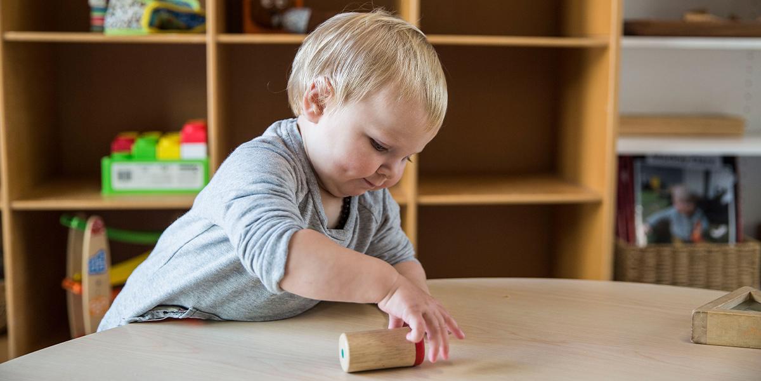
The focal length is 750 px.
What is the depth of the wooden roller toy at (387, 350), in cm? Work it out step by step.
Edge pixels: (338, 354), (424, 344)
Actual size ≈ 8.9 cm
Size in pixels = √((424 - 338)² + (354 - 344)²) = 87 px
Distance from the camera = focal length × actual size / size in pixels = 750 × 8.9 / 87 = 76.7 cm
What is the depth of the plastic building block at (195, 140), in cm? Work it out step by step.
Edge pixels: (194, 120), (194, 160)
Actual size ≈ 10.0 cm
Size in pixels = 160 - 120 = 40 px
Distance from the camera = focal length × actual size / size in pixels = 750 × 10.0 / 40 = 187.5 cm
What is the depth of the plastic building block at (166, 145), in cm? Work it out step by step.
Edge pixels: (168, 132), (168, 160)
Actual size ≈ 7.0 cm
Size in pixels = 160 - 132 = 28 px
Distance from the camera = focal length × actual size / size in pixels = 750 × 7.0 / 28 = 187.5 cm
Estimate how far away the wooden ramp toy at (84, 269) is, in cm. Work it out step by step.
Edge pixels: (87, 218), (94, 332)
Actual size ≈ 28.7 cm
Size in pixels = √((94 - 87)² + (332 - 218)²) = 114 px
Distance from the camera = focal length × actual size / size in pixels = 750 × 28.7 / 114 = 188.8 cm
